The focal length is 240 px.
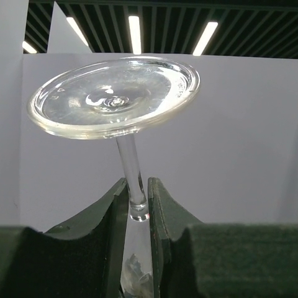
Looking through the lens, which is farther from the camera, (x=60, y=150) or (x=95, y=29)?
(x=95, y=29)

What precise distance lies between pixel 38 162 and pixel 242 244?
919 mm

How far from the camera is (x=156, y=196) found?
0.360ft

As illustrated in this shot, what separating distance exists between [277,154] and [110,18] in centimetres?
259.1

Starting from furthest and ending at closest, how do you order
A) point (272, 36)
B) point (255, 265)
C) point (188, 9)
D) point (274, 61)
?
1. point (272, 36)
2. point (188, 9)
3. point (274, 61)
4. point (255, 265)

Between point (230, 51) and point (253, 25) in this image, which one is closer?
point (253, 25)

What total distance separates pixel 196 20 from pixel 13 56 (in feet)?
7.654

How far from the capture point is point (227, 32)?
2.837 meters

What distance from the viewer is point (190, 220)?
0.082 meters

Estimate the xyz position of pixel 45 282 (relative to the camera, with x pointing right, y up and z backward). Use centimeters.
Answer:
(-1.7, -2.2, -3.9)

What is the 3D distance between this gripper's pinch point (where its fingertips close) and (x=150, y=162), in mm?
684

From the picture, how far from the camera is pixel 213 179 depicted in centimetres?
83.0

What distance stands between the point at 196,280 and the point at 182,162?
80.8cm

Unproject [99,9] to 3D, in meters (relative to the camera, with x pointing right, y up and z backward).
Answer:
(-0.524, 1.480, -2.589)

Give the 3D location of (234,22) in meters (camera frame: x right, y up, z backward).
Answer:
(0.918, 1.363, -2.606)

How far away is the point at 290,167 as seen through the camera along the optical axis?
2.712 ft

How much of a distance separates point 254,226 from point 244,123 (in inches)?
33.52

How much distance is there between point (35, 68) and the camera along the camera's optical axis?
33.10 inches

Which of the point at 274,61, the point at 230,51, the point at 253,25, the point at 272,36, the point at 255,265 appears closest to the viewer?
the point at 255,265

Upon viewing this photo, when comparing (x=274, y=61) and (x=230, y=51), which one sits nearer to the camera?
(x=274, y=61)

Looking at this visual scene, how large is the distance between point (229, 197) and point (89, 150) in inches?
20.10

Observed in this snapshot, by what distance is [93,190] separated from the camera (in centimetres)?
85.5

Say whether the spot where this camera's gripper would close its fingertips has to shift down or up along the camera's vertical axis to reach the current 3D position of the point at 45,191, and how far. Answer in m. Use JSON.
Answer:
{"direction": "down", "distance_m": 0.131}

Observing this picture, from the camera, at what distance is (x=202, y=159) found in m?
0.828

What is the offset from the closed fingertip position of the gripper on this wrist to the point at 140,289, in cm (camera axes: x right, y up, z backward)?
(0.0, -8.9, -3.8)

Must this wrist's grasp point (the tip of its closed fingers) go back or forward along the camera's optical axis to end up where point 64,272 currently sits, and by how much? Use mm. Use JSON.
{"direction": "back", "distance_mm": 101}

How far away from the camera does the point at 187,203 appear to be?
835 mm
